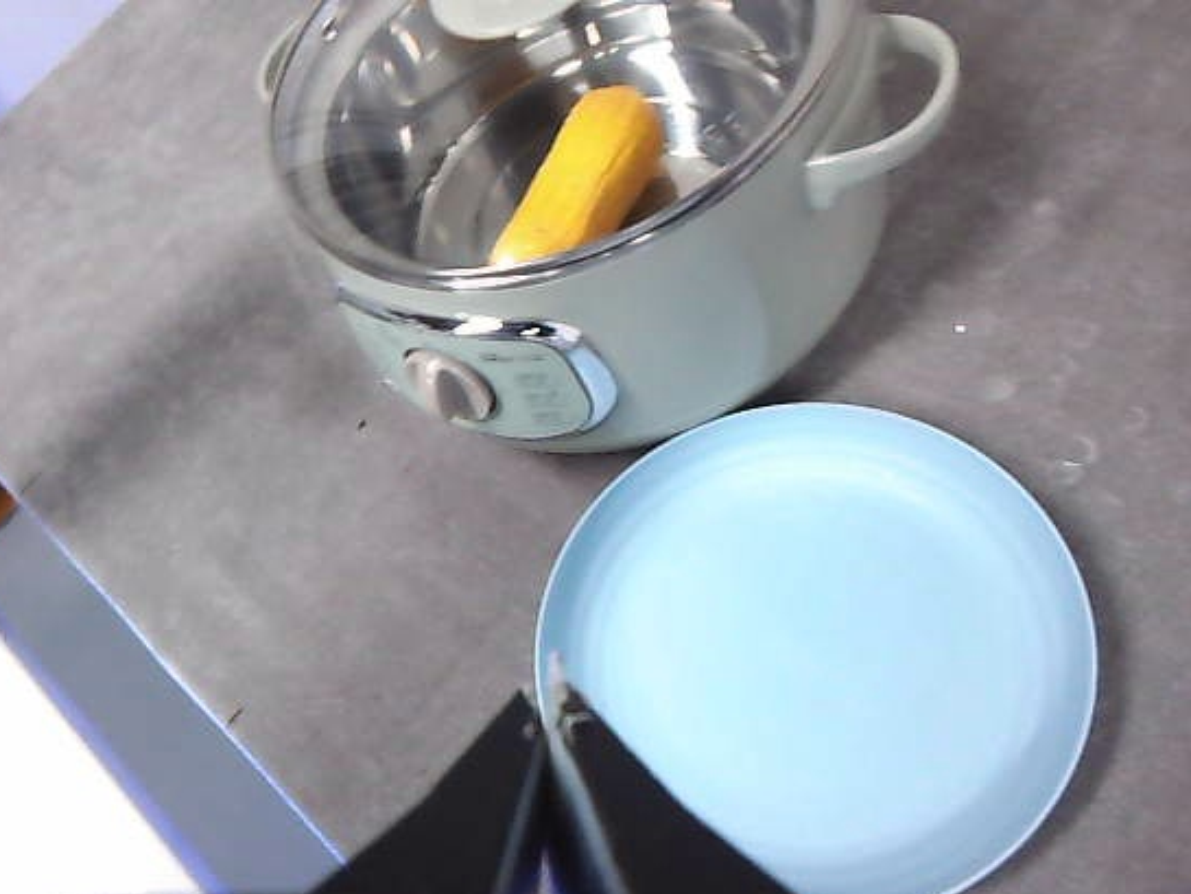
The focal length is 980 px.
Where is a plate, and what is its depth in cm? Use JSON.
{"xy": [816, 659], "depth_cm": 37.8}
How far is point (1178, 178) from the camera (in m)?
0.431
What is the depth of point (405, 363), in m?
0.392
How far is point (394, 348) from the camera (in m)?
0.391
